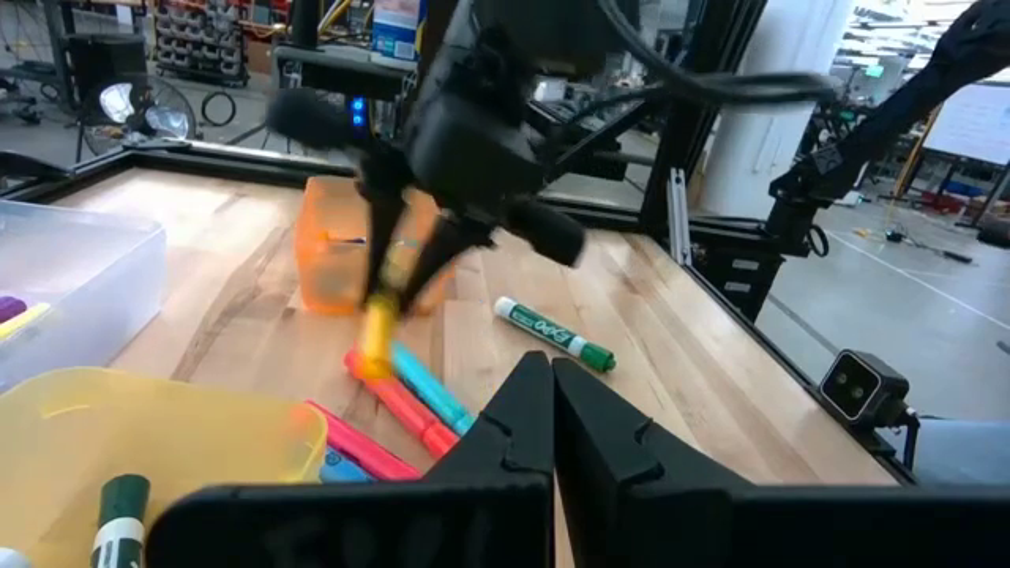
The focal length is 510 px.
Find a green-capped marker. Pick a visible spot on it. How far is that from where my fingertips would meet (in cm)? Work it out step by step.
Where the fingertips would meet: at (556, 378), depth ≈ 11.0 cm
Green-capped marker: at (594, 355), depth ≈ 42.1 cm
Ahead = object depth - fingertip depth = 42.1 - 11.0 = 31.1 cm
Right of the fingertips ≈ 6.0 cm
Down from the fingertips ≈ 3.6 cm
Total distance = √(ahead² + right² + down²) = √(31.1² + 6.0² + 3.6²) = 31.9 cm
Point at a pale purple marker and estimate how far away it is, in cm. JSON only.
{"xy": [11, 306], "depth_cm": 33.8}
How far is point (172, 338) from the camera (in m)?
0.355
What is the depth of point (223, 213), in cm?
57.3
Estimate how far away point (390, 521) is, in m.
0.036
